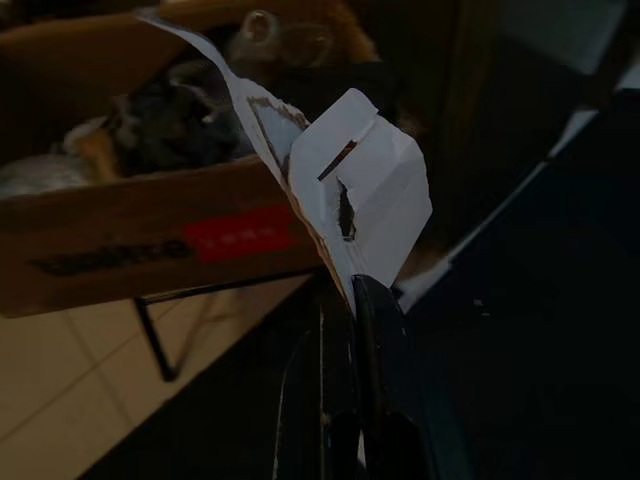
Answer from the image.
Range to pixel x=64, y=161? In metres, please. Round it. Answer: 0.45
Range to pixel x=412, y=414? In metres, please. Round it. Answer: 0.07
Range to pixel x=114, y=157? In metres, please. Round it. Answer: 0.43
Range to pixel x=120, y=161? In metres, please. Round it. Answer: 0.43
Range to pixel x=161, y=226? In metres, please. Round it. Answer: 0.38
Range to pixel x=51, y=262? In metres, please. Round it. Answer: 0.40
